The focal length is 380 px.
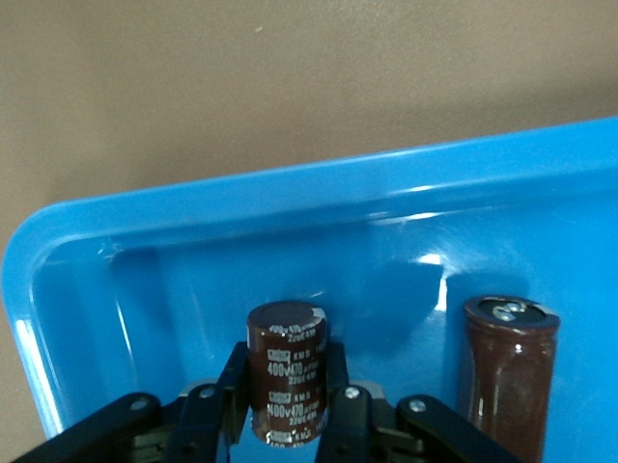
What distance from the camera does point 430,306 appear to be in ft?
0.484

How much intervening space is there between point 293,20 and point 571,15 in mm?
93

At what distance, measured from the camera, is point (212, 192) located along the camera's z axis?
11.8 centimetres

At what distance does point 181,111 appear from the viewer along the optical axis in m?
0.147

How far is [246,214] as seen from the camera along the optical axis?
0.388 ft

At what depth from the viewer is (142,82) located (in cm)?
14.7

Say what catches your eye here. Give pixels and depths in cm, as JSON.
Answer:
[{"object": "electrolytic capacitor", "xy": [288, 358], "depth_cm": 13.0}]

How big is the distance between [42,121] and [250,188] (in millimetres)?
107

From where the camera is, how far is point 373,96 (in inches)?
5.37

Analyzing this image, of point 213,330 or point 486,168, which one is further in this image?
point 213,330

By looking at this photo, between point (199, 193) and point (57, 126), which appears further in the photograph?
point (57, 126)

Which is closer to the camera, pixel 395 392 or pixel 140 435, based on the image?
pixel 140 435

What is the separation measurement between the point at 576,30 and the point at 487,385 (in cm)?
12.3

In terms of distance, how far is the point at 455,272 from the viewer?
14.3 centimetres

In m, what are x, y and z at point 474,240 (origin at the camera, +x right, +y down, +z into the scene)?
(0.061, 0.002, 0.140)

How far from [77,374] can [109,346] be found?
0.015m

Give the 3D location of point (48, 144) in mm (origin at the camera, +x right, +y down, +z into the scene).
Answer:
(-112, -39, 157)

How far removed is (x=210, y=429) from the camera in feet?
0.304
